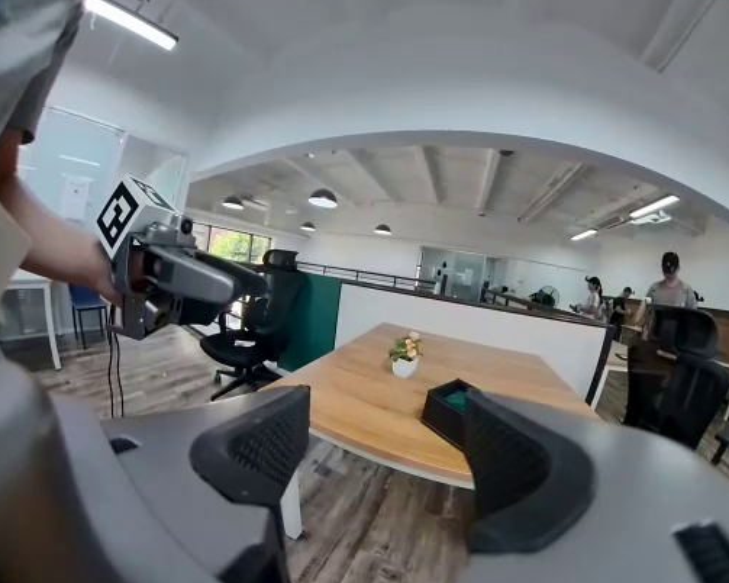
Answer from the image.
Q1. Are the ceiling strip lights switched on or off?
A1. The ceiling strip lights are switched on.

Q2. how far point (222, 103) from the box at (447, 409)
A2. ~4.20 m

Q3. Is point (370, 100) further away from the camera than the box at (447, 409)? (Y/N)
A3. Y

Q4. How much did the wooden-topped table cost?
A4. Can't tell from the photo.

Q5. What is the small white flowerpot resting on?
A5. The small white flowerpot is on the wooden-topped table.

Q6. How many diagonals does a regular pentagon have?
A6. A regular pentagon has five diagonals.

